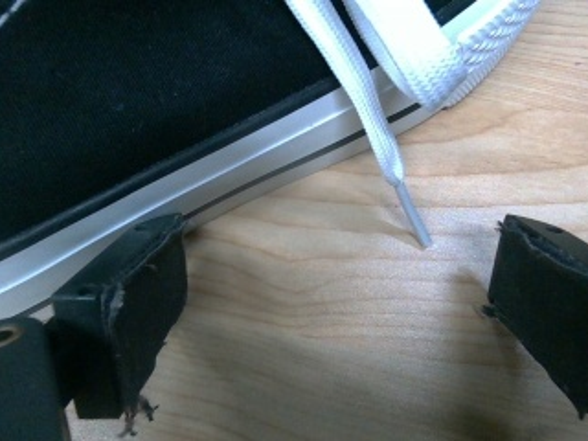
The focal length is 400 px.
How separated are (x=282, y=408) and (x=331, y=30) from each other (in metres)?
0.09

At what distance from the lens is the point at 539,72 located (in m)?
0.14

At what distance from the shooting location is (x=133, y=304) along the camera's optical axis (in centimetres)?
6.6

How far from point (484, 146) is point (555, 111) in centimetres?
3.1

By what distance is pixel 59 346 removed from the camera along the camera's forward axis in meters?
0.06

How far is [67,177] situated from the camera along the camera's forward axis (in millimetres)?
79

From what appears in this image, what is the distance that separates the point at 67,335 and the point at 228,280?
4.9cm

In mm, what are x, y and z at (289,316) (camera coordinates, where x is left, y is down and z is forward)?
(1, 25, 102)

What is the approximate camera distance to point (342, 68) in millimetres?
90

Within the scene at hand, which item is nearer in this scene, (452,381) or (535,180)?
(452,381)

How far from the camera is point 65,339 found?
2.41 inches

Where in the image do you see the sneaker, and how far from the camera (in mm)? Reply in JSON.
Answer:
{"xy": [96, 120], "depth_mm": 76}

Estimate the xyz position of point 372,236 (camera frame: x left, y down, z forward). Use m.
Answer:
(-0.022, 0.004, 0.112)

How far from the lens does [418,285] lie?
0.10 meters

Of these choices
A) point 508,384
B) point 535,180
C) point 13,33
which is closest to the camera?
point 13,33

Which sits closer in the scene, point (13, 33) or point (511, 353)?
point (13, 33)

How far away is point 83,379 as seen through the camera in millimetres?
64

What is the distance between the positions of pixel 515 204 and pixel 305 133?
6.6cm
